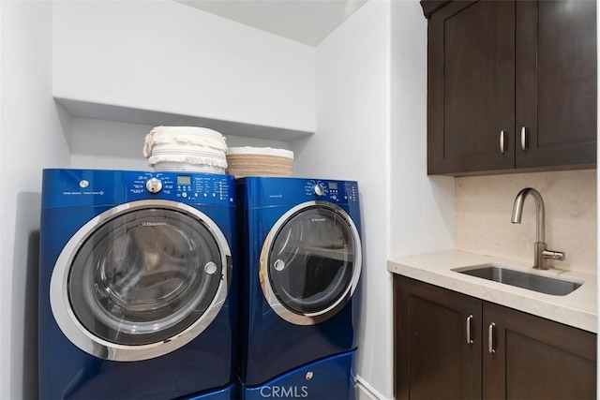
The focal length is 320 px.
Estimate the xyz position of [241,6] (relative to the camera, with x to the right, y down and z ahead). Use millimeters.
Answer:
(-341, -1130, 1840)

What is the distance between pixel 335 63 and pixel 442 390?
1910 millimetres

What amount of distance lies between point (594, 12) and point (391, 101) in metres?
0.81

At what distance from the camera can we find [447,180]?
1.95m

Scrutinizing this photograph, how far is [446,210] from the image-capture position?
1.94 meters

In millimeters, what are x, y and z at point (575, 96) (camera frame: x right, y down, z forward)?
(1082, -409, 1242)

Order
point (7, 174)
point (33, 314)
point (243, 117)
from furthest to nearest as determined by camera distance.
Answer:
point (243, 117) → point (33, 314) → point (7, 174)

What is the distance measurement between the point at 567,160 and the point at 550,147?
0.08m

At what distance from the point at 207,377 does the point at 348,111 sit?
62.5 inches

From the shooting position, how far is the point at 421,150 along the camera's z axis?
1791mm

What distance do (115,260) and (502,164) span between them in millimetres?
1710

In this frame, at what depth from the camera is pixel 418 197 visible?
70.3 inches

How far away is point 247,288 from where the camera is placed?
1.40 m

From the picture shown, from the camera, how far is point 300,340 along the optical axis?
1.51 metres

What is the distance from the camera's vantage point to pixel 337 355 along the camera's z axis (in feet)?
5.37

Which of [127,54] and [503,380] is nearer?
[503,380]

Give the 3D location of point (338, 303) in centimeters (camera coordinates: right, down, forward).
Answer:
(20, 53, 161)

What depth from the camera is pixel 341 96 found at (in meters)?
1.99

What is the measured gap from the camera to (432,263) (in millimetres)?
1573

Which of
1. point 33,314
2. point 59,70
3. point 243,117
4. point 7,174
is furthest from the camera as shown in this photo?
point 243,117

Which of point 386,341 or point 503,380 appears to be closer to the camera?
point 503,380

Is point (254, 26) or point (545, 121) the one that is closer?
point (545, 121)

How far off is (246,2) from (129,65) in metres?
0.74
